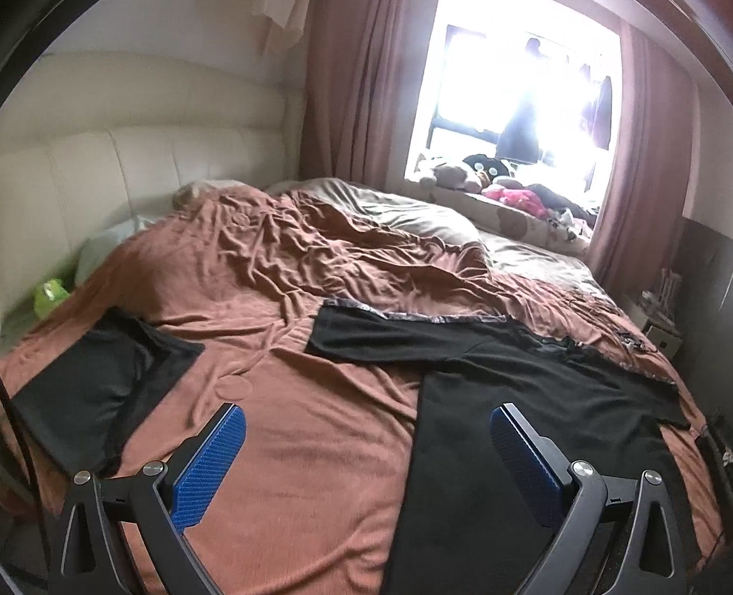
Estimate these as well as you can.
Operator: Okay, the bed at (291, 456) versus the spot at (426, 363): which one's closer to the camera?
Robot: The bed at (291, 456).
